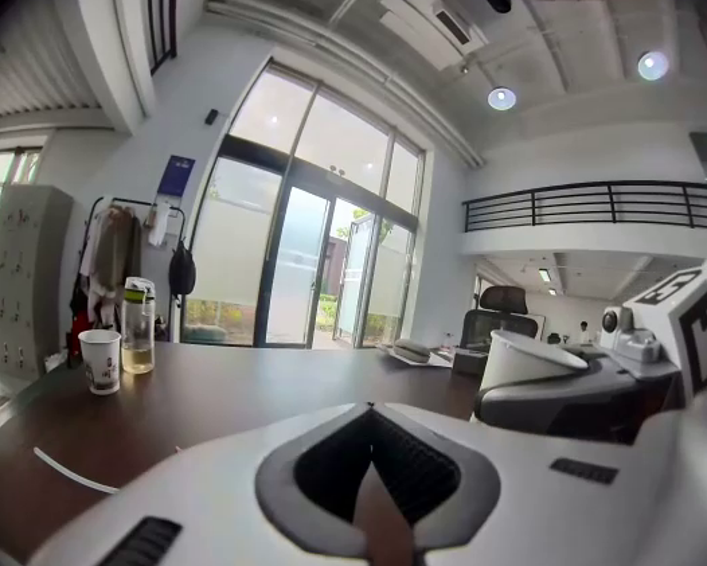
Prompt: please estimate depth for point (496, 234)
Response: 342 cm

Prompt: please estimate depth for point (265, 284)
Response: 246 cm

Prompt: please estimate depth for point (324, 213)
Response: 289 cm

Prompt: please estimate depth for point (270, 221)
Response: 251 cm

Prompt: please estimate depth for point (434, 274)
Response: 371 cm

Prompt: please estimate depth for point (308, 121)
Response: 264 cm

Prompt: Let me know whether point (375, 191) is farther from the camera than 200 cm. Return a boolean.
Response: True

